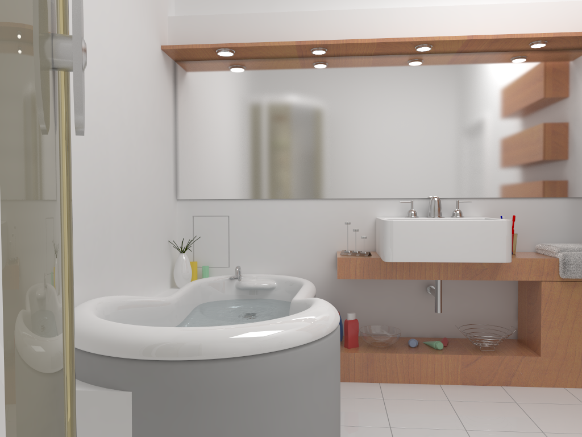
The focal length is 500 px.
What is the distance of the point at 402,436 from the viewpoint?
7.21 feet

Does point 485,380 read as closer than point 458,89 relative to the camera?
Yes

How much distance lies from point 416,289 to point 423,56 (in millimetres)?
1447

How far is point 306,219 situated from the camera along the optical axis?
10.5 feet

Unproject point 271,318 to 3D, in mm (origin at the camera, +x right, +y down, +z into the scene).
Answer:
(-97, 507, 2560)

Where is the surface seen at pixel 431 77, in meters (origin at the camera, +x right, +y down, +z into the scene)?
(0.87, -0.87, 3.10)

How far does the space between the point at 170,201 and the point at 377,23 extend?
1651 millimetres

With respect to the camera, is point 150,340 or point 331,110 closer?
point 150,340

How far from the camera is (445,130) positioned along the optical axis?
10.2 feet

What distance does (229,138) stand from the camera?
10.6 feet

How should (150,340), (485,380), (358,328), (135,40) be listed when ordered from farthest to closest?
(358,328), (485,380), (135,40), (150,340)

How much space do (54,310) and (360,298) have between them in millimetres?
2978

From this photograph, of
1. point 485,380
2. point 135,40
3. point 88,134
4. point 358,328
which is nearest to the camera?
point 88,134

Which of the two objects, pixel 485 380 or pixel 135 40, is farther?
pixel 485 380

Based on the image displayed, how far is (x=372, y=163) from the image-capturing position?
3.15 m

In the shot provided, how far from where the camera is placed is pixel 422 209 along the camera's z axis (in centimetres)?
314

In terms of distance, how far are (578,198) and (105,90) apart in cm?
274

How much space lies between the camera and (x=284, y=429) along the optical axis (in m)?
1.51

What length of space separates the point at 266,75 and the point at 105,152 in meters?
1.30

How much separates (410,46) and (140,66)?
1.54 m

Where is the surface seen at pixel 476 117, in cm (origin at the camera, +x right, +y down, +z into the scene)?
(113, -62, 309)

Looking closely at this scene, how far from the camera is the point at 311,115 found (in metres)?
3.17

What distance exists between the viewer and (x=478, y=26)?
2.95 metres
